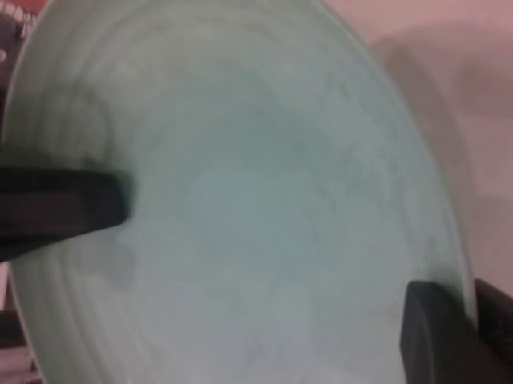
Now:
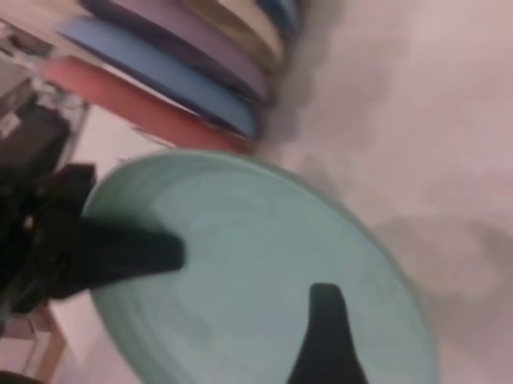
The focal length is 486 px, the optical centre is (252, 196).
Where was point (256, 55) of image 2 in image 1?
out of view
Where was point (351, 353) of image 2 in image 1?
on the gripper
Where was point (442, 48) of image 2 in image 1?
out of view
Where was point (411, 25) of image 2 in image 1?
out of view
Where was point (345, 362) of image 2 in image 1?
on the gripper
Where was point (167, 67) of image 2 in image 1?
out of view
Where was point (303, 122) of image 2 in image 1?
out of view
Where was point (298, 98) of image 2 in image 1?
out of view
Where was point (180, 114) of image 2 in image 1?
out of view
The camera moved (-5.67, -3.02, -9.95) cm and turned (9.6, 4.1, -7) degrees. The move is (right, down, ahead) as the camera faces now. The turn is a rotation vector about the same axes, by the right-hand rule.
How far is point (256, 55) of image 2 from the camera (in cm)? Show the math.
Same point in image 1: out of view, so can't triangulate
Depth by eye ≈ 42.8 cm
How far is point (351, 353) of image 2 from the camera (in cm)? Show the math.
Same point in image 1: it moves with the camera, so can't triangulate
Depth by eye ≈ 9.0 cm
